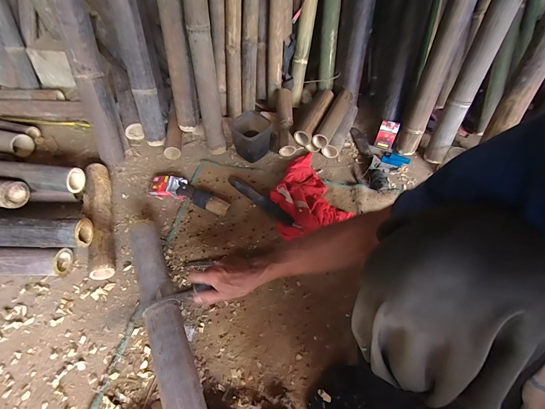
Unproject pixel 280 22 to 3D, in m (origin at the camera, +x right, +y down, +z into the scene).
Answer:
(0.028, -0.612, 0.931)

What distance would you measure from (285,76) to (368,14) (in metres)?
0.334

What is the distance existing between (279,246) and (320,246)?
274mm

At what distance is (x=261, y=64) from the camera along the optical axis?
1.022 m

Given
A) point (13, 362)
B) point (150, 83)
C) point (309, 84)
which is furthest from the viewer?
point (309, 84)

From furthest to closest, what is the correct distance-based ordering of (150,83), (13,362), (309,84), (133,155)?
(309,84) > (133,155) > (150,83) > (13,362)

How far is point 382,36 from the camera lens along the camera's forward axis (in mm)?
987

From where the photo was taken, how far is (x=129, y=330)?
2.002ft

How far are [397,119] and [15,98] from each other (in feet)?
4.517

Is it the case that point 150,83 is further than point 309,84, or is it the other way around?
point 309,84

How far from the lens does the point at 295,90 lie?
3.391ft

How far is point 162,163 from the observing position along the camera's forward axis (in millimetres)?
895

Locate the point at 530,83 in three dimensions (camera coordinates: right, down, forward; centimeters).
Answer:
(69.2, -32.5, 75.7)

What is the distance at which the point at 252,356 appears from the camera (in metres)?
0.596

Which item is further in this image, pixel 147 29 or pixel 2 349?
pixel 147 29

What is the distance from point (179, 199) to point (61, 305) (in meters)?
0.380

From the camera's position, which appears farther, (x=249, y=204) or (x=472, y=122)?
(x=472, y=122)

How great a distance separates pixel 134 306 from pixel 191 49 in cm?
67.2

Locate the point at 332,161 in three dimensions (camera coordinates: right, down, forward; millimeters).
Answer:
(204, -146, 948)

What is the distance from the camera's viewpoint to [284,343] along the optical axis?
0.616 meters

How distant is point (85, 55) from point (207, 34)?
320mm

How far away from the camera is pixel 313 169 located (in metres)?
0.913

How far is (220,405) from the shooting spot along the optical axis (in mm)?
526
